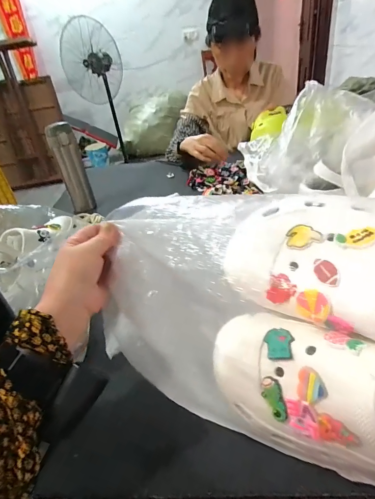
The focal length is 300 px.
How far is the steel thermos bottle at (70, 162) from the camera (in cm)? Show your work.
Endpoints: (54, 123), (90, 213)
Real size ≈ 25.4 cm
Size in pixels = √((90 − 54)² + (213 − 123)²) = 97 px
Distance from the camera = focal length × real size ÷ size in pixels = 300 × 25.4 ÷ 97 = 78.6 cm
